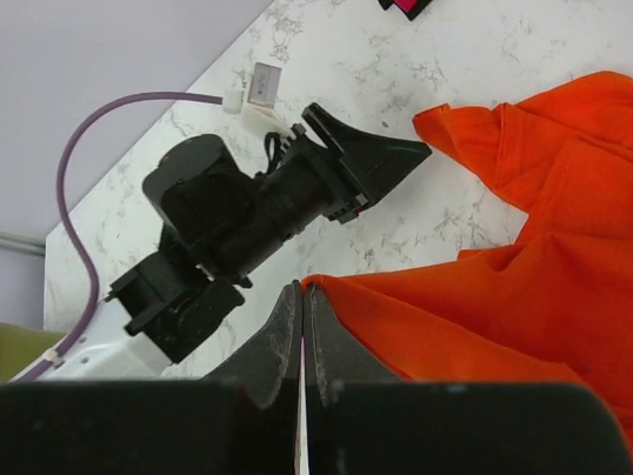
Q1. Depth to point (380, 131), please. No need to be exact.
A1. 526 millimetres

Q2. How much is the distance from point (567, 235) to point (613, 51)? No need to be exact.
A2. 177 millimetres

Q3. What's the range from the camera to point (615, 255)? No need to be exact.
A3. 322 millimetres

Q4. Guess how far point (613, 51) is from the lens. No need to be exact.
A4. 392 millimetres

